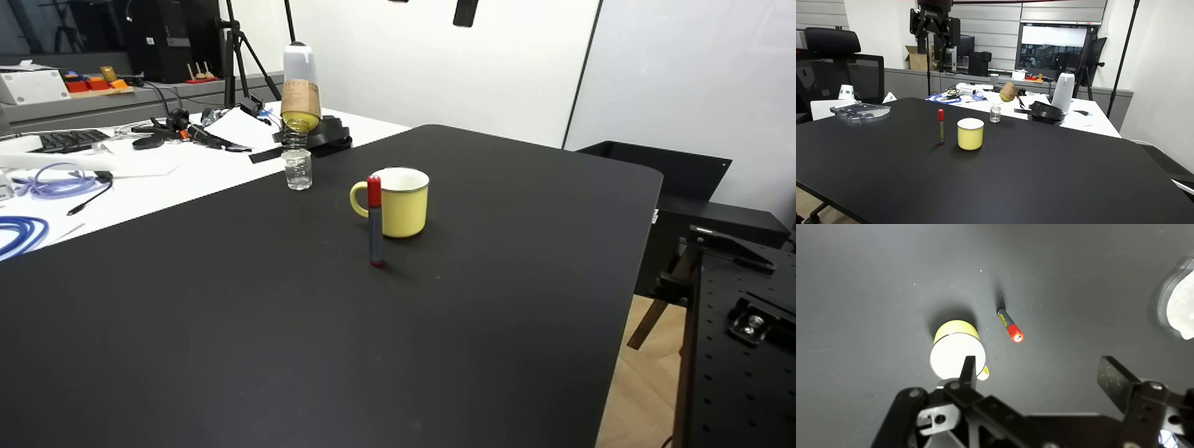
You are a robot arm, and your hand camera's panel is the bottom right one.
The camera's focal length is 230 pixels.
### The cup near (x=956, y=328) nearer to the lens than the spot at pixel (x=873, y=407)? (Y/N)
Y.

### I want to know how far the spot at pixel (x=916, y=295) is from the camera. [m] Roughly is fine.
The depth is 0.41 meters.

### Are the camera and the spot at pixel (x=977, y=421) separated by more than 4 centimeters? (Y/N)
Y.

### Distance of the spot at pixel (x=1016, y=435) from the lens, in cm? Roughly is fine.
Looks like 7 centimeters.

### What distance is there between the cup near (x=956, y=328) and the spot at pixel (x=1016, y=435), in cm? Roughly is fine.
Straight line: 33 centimeters.

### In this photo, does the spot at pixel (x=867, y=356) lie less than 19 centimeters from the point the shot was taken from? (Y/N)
N.

